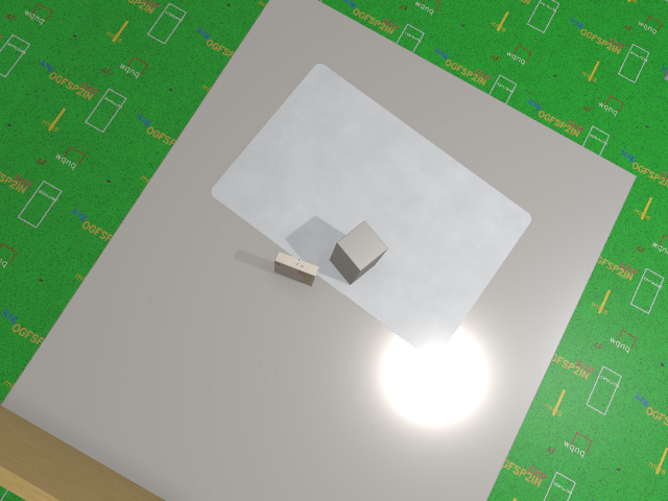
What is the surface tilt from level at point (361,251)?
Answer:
0 deg
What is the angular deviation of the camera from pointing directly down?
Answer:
13 deg
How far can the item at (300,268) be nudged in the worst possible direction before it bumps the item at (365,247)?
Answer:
4.3 cm
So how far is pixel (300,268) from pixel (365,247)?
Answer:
11.8 cm
